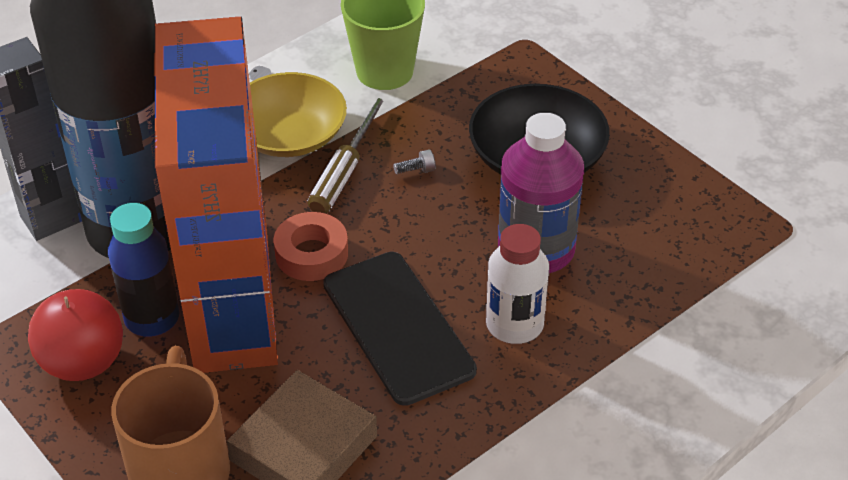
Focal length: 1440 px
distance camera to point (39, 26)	1031 mm
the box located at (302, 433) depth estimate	1037 mm
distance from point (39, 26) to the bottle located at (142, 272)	195 mm
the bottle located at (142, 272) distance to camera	1081 mm
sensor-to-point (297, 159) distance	1277 mm
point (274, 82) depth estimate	1312 mm
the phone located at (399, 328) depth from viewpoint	1128 mm
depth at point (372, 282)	1162 mm
